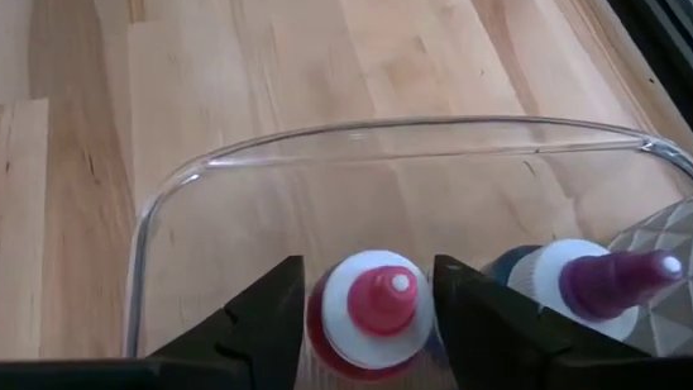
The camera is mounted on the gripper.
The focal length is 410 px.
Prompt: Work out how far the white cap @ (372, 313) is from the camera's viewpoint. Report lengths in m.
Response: Roughly 0.091 meters.

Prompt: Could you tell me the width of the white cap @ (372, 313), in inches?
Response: Somewhere near 1.0 inches.

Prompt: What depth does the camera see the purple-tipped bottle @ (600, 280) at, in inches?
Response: Depth: 3.5 inches.

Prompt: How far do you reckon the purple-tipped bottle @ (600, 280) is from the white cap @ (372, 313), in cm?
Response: It comes to 5.0 centimeters.

